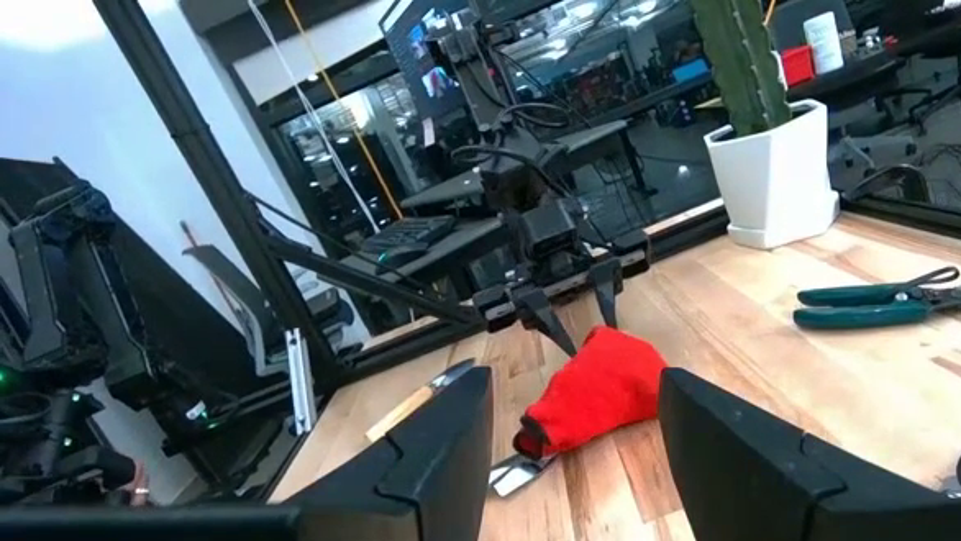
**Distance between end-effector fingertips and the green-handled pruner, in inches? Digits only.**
16.0

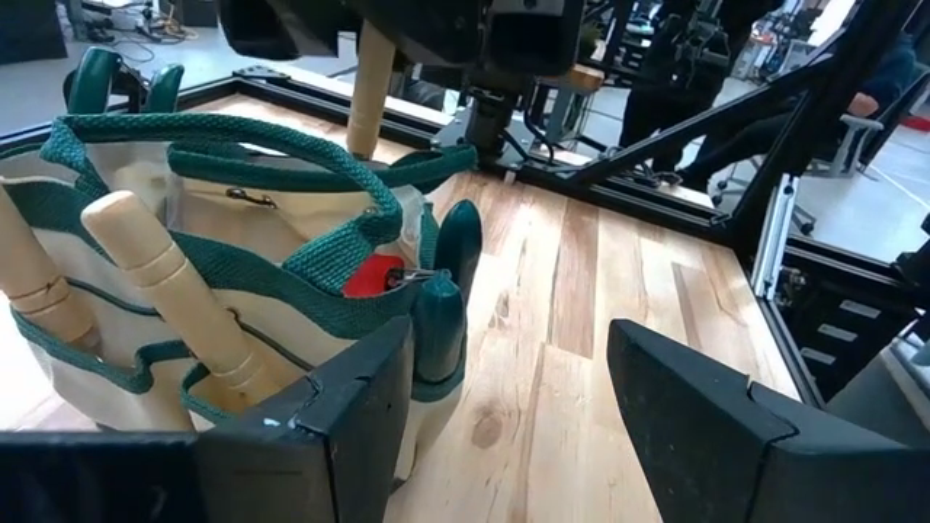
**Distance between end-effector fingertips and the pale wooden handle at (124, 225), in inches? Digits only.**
4.0

